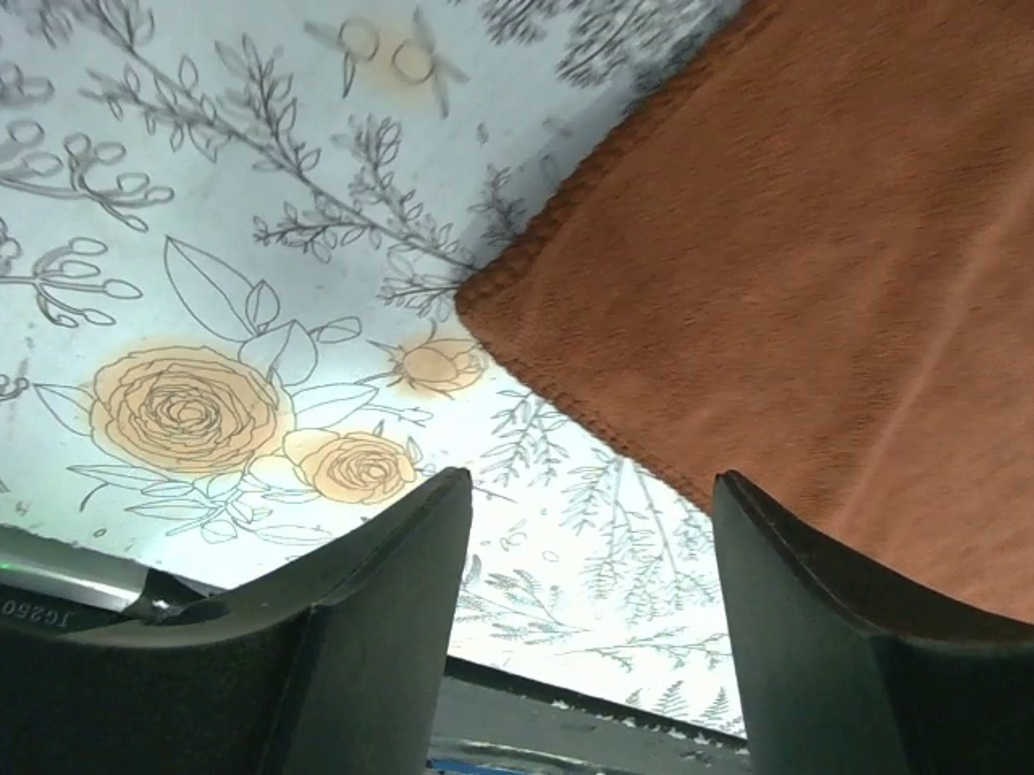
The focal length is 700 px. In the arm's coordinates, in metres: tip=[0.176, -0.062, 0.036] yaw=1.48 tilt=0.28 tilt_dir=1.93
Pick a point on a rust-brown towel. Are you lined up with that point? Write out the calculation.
Rust-brown towel: pixel (892, 283)
Spot straight below the gripper: (558, 382)
Offset right in the image ≈ 0.089 m
Offset up in the image ≈ 0.014 m
Image right, in the arm's axes = (cos(yaw), sin(yaw)) = (cos(1.48), sin(1.48)) = (0.091, 0.996)
Image up, in the arm's axes = (-sin(yaw), cos(yaw)) = (-0.996, 0.091)
Move = offset right × image right + offset up × image up = 0.089 × (0.091, 0.996) + 0.014 × (-0.996, 0.091) = (-0.006, 0.090) m
Target = tip + move = (0.176, -0.062) + (-0.006, 0.090) = (0.170, 0.028) m
Distance to move = √((-0.006)² + 0.090²) = 0.090 m
Lined up (within 0.02 m)? 0.090 ≥ 0.02, so no
